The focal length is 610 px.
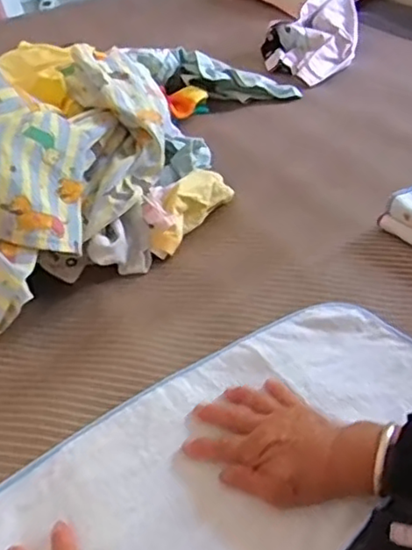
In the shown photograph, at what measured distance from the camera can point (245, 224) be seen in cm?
83.6

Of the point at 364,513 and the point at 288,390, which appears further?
the point at 288,390

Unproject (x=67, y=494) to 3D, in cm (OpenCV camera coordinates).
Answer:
(-12.2, 19.5, 58.5)

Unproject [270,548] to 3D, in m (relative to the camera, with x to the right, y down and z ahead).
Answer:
(0.053, 0.217, 0.510)

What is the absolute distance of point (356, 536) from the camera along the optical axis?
0.487 meters

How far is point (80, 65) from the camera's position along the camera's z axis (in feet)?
2.780

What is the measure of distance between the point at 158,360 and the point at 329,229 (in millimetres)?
291

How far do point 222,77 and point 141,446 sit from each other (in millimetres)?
731

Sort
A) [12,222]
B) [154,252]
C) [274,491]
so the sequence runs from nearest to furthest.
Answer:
[274,491] → [12,222] → [154,252]

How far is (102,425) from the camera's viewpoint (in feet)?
2.053

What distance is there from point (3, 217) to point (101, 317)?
16.0cm

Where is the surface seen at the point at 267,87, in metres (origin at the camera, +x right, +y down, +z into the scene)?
(0.117, -0.355, 1.125)

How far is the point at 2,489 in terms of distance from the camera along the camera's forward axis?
0.595 metres

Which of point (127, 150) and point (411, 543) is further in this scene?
point (127, 150)

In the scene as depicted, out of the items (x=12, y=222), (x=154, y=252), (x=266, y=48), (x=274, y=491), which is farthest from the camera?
(x=266, y=48)

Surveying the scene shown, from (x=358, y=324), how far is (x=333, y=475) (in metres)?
0.206

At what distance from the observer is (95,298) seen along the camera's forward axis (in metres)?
0.777

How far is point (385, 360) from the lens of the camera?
0.638m

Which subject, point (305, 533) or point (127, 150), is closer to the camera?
point (305, 533)

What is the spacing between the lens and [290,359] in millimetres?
656

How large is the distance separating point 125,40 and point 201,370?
1.248 meters

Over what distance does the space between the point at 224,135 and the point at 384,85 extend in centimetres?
33.1

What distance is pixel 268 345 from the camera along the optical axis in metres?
0.673
